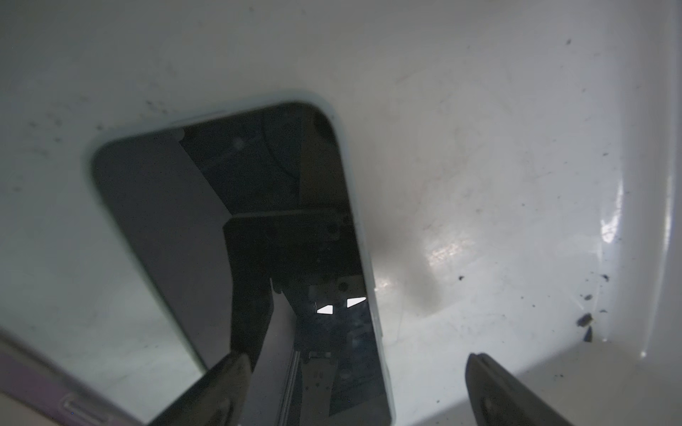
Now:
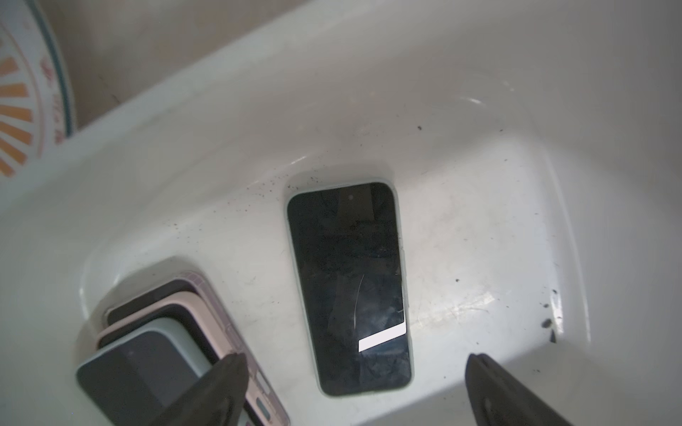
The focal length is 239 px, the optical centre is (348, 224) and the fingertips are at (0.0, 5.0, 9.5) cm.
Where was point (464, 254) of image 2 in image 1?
[475, 234]
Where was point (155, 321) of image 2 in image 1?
out of view
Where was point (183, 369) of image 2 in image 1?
out of view
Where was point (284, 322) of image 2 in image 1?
[178, 371]
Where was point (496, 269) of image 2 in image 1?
[524, 254]
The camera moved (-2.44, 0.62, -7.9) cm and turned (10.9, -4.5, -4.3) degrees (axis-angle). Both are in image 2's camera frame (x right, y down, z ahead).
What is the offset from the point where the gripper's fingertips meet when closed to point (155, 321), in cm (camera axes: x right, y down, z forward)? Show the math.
Same point in image 1: out of view, so can't triangulate
Depth ≈ 14.6 cm
Right of the camera ≈ -11.9 cm
Down from the camera ≈ 5.5 cm
Offset = (right, down, depth) − fingertips = (-11.9, 5.5, 14.6) − (0.0, 5.0, 9.5) = (-11.9, 0.5, 5.1) cm
Would the fingertips close on that exact spot? no
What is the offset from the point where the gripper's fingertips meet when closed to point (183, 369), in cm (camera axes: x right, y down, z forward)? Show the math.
Same point in image 1: out of view, so can't triangulate
Depth ≈ 14.7 cm
Right of the camera ≈ -10.3 cm
Down from the camera ≈ 8.4 cm
Offset = (right, down, depth) − fingertips = (-10.3, 8.4, 14.7) − (0.0, 5.0, 9.5) = (-10.3, 3.4, 5.2) cm
Would the fingertips close on that exact spot? no
